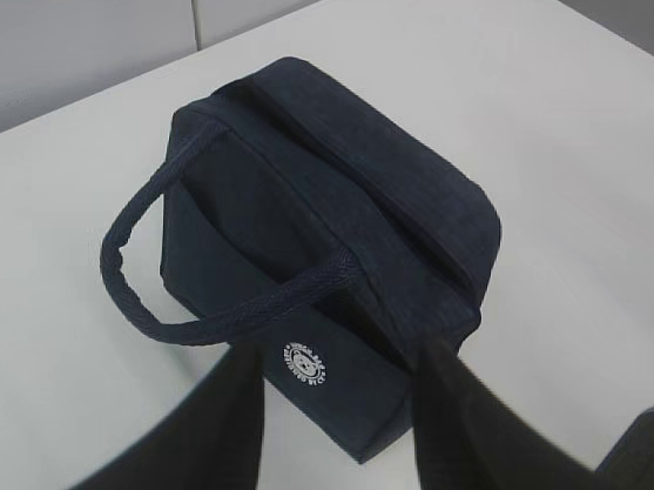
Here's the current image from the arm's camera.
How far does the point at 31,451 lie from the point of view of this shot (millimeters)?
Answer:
402
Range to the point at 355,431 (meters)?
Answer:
0.395
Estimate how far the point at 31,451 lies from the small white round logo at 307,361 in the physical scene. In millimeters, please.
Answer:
201
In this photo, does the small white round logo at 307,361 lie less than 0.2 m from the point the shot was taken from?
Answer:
no
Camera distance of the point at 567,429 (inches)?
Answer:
17.4
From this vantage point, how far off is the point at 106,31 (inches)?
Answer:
22.5
